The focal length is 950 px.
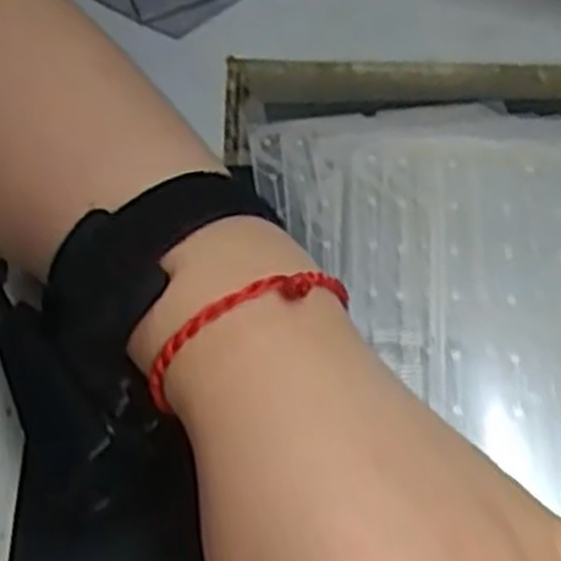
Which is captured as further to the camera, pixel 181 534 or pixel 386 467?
pixel 181 534

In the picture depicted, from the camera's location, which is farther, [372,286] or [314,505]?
[372,286]

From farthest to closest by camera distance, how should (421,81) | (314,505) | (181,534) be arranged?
(421,81) > (181,534) > (314,505)

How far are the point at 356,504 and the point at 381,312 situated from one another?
0.10 metres

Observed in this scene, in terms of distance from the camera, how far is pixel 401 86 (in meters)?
0.42

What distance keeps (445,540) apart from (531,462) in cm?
7.4

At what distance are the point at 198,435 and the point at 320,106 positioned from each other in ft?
0.67

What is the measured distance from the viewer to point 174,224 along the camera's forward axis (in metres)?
0.28

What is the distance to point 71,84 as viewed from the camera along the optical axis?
31.9 cm

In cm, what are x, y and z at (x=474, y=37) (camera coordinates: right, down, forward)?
(9.3, -11.7, 45.1)

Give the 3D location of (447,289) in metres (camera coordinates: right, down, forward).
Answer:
(0.056, 0.003, 0.320)

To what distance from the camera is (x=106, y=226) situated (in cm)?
27.6

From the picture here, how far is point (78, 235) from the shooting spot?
27.8 centimetres

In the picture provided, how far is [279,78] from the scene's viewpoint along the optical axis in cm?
42.5

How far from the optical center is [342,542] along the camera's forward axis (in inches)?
8.78

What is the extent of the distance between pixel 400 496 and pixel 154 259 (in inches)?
3.72

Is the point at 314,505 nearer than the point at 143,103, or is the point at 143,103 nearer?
the point at 314,505

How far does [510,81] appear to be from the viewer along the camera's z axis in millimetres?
428

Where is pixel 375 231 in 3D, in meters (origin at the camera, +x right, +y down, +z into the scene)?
(0.034, -0.017, 0.334)

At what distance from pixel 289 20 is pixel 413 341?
204 mm

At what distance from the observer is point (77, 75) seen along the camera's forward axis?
0.32 meters

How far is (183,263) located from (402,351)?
0.09 m

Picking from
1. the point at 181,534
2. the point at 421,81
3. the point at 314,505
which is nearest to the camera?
the point at 314,505
